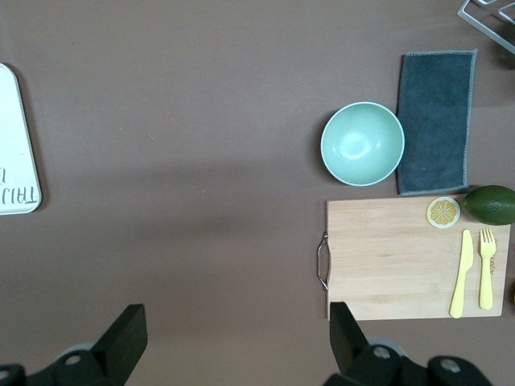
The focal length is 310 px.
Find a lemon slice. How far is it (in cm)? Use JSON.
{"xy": [442, 213], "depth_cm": 55.1}
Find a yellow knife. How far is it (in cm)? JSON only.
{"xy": [467, 247], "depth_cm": 56.3}
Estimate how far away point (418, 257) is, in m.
0.570
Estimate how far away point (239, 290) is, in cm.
60.0
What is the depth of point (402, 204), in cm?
55.4
